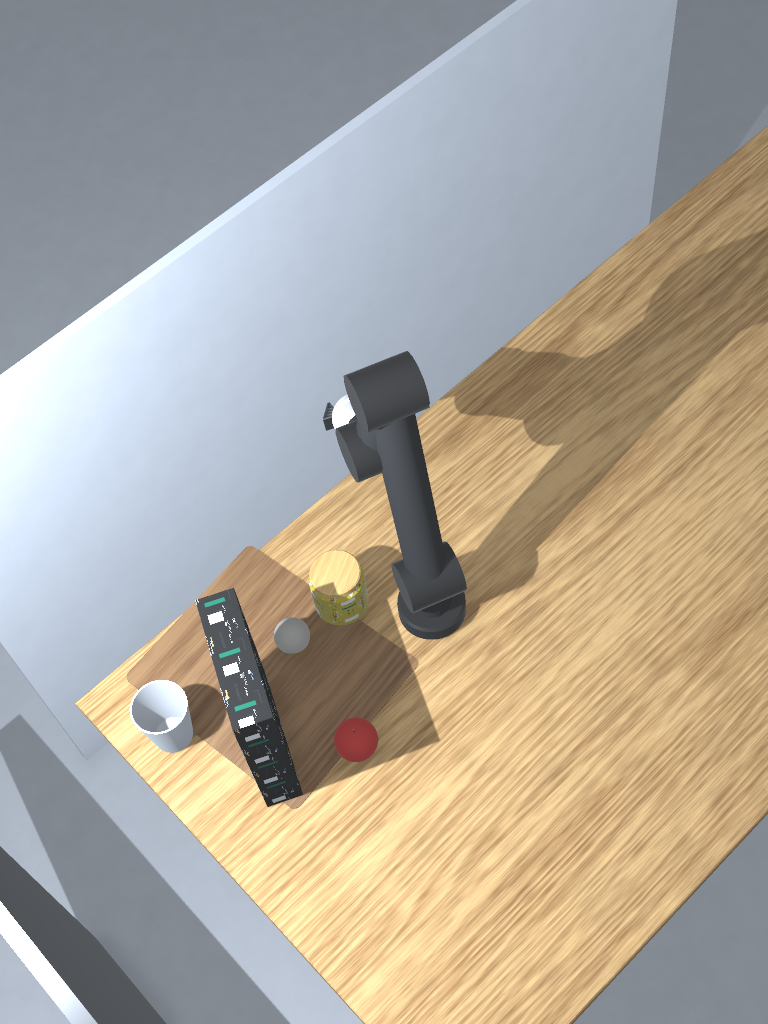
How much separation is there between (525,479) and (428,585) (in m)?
0.342

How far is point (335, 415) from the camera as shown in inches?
79.87

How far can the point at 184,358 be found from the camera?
2.353 m

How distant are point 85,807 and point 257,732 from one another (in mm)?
1294

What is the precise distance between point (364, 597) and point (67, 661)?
827 mm

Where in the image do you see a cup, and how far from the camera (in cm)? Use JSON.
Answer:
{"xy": [163, 714], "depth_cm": 208.6}

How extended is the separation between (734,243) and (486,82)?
54.2cm

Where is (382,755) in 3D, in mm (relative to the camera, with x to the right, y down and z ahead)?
(-2, 366, 2047)

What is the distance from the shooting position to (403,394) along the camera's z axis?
1.771m

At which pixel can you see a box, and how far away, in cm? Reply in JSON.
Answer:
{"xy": [248, 697], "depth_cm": 178.3}

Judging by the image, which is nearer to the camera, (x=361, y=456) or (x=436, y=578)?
(x=361, y=456)

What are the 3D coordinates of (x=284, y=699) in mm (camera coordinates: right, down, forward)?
(-154, 290, 2104)

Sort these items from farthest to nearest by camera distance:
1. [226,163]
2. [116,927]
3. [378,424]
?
[226,163] > [116,927] > [378,424]

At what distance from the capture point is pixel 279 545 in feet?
7.381

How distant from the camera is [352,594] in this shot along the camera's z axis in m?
2.091

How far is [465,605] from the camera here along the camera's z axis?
7.003ft

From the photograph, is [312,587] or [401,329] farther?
[401,329]

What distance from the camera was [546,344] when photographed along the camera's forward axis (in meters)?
2.420

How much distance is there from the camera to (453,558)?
2.039 meters
